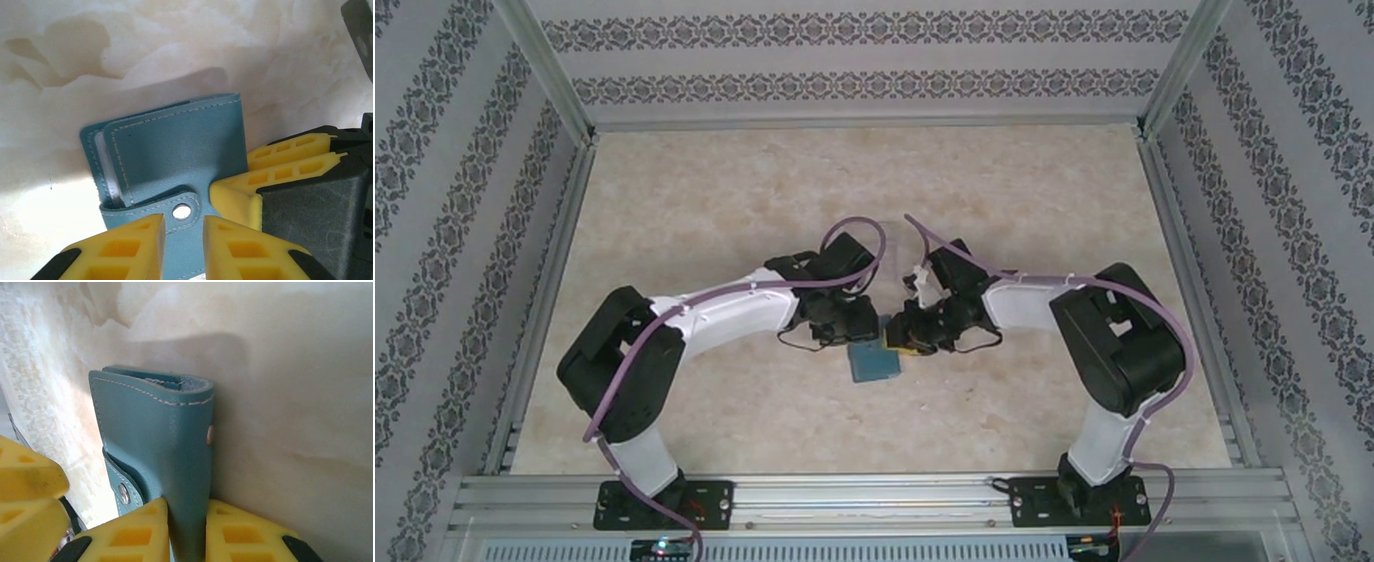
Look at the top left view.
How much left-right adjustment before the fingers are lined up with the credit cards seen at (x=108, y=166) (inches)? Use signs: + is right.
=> -1.4
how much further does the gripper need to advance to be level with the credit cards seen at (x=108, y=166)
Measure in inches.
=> 0.9
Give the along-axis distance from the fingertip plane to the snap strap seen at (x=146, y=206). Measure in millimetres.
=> 17
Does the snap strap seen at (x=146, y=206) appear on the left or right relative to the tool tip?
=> left
